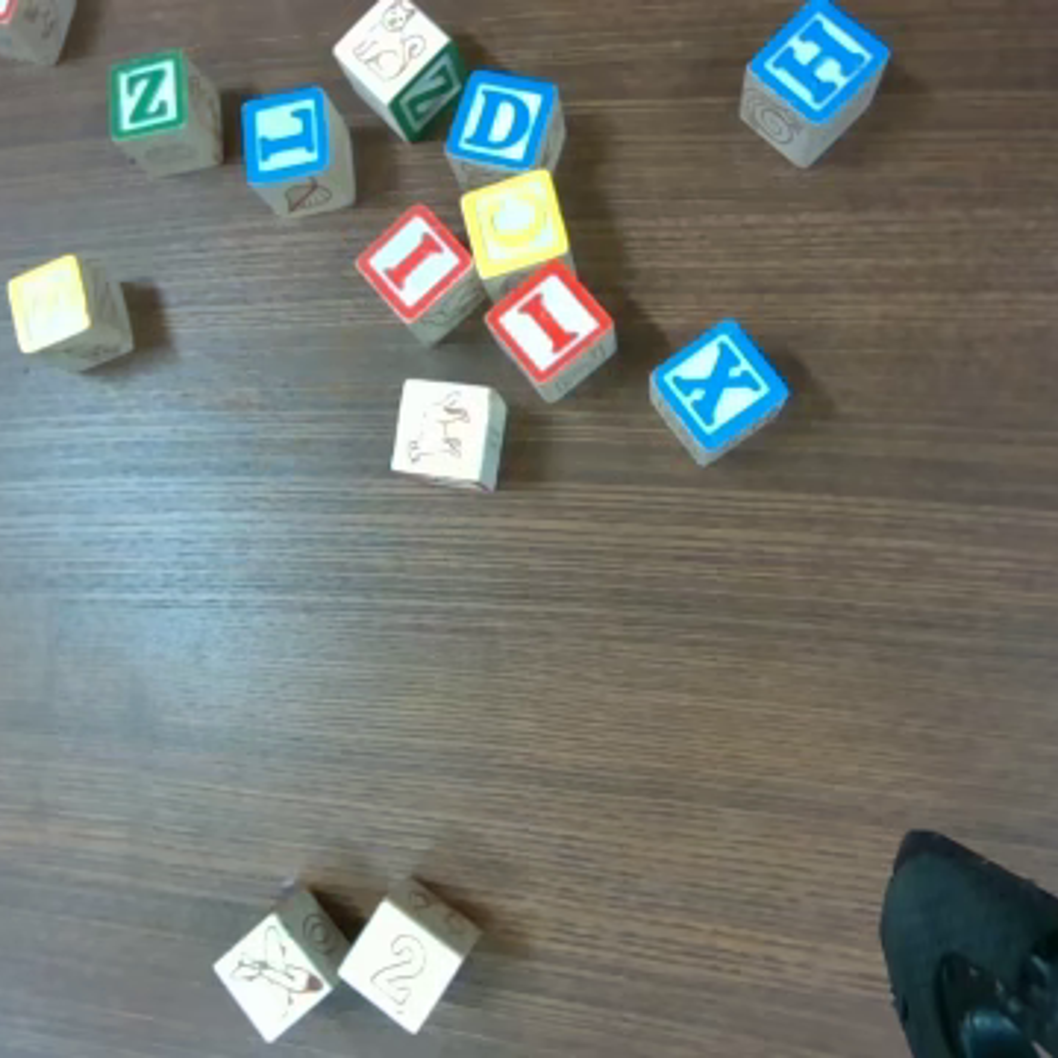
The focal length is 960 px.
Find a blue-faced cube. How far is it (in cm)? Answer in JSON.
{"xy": [718, 392], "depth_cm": 28.3}
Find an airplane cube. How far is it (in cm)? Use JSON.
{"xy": [301, 163], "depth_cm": 32.1}
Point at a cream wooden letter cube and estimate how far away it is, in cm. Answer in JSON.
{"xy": [418, 938], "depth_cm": 29.0}
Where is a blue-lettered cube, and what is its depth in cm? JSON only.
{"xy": [809, 86], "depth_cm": 28.3}
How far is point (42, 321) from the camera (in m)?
0.34
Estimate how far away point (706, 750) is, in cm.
30.3
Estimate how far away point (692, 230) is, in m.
0.32
